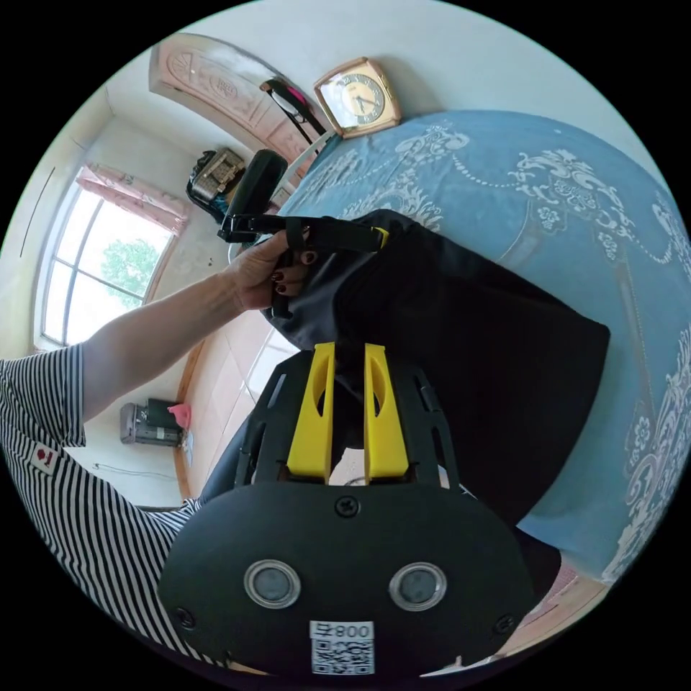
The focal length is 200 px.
### From where the camera sits, does the spot at pixel (x=489, y=195) lie nearer than the spot at pixel (x=182, y=400)? Yes or no?
yes

### From where the camera sits, does the spot at pixel (x=206, y=465) lie nearer than the spot at pixel (x=209, y=238)? Yes or no?
yes

### From where the camera sits, does the spot at pixel (x=508, y=240) lie nearer than the spot at pixel (x=219, y=419)? Yes or no?
yes

### Find the distance between the spot at pixel (x=207, y=436) and the camera.
Depth: 2.36 metres.

### Could you tell me how far apart the spot at pixel (x=206, y=465) and the spot at pixel (x=207, y=436) really are?
Approximately 0.46 metres.

### Report the point-to-point distance between the spot at pixel (x=489, y=195) and the spot at pixel (x=508, y=240).
Around 0.15 metres.

